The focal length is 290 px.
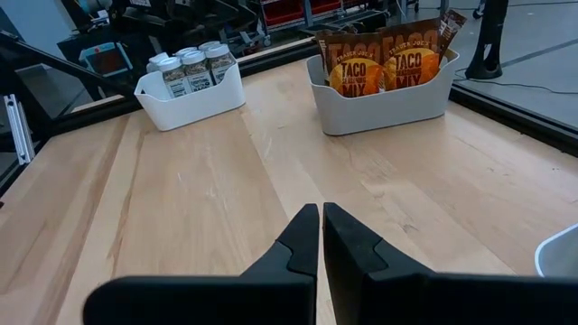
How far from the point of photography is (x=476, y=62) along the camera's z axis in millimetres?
2269

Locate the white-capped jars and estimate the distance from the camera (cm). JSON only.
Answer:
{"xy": [189, 69], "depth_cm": 54.4}

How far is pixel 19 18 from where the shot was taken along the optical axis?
11.550 ft

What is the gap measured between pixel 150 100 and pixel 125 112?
219mm

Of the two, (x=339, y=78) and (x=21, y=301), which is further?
(x=339, y=78)

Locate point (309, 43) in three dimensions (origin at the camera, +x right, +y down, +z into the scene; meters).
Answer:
(0.050, -0.323, 0.782)

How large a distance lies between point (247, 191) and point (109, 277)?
0.170m

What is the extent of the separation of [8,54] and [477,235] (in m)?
0.864

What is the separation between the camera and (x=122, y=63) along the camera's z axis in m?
2.405

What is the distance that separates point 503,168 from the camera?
0.309 meters

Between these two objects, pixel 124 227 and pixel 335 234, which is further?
pixel 124 227

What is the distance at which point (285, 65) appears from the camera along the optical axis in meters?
0.740

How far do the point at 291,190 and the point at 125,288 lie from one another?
1.038 feet

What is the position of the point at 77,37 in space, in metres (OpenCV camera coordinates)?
(-1.683, -0.998, 2.275)

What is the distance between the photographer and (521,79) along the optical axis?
2.103 meters

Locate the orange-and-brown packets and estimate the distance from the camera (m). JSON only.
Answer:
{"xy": [384, 59], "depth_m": 0.387}

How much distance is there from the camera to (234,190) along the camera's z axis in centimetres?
37.2

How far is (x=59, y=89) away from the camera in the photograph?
11.954 feet

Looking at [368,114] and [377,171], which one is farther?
[368,114]
